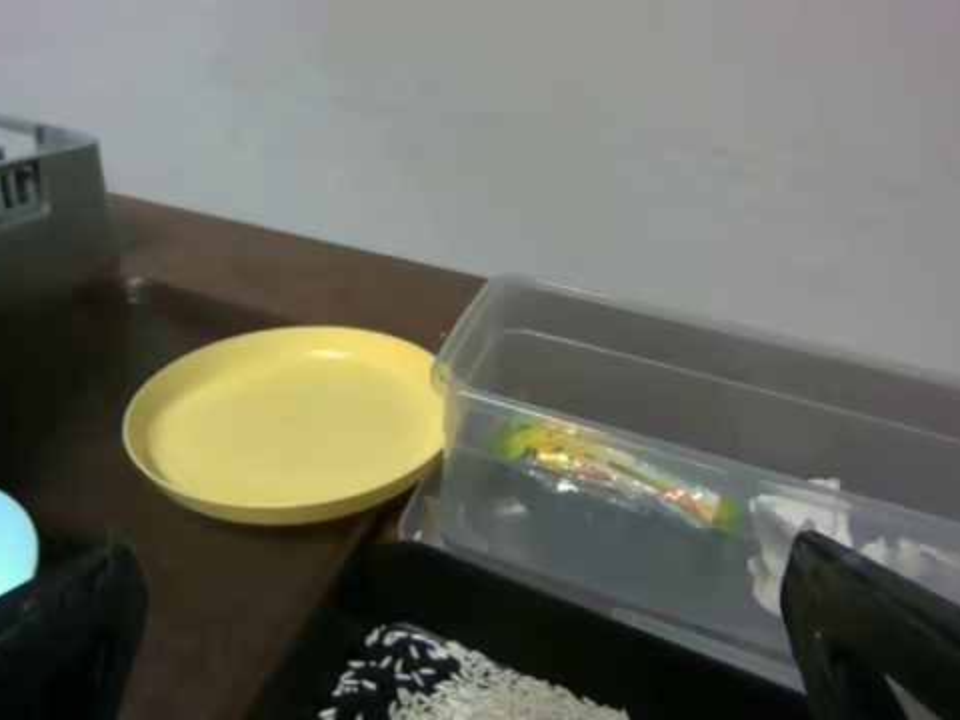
Question: For alignment with the yellow plate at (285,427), what lateral step should the arm take?
Answer: Left by 10.0cm

Question: How far ahead of the fingertips, along the approach axis, is the yellow plate?
Answer: 26.1cm

